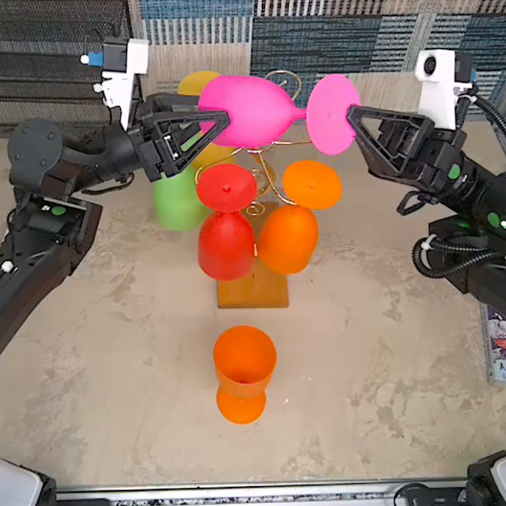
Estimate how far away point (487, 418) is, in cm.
84.4
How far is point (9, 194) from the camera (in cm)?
112.1
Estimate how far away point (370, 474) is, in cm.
79.6
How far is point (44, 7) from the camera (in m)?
1.039
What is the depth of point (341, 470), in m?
0.798
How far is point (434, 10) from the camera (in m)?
1.073
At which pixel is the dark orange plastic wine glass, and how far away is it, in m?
(245, 359), 0.796 m
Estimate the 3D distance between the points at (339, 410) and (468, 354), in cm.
24.0
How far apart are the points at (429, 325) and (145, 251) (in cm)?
51.4
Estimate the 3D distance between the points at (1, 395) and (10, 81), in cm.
62.4
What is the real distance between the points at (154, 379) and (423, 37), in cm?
82.9
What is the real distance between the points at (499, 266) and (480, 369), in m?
0.407
